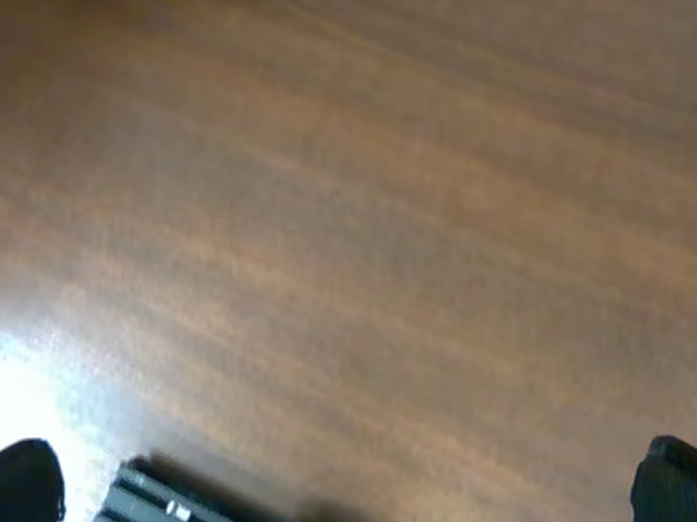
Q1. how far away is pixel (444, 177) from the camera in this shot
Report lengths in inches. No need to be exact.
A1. 16

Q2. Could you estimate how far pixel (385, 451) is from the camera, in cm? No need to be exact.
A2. 37

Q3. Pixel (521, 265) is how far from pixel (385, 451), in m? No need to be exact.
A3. 0.15

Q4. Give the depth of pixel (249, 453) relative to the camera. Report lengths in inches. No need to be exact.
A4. 15

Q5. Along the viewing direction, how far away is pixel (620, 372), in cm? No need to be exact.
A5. 37

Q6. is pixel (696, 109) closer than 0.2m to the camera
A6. No.

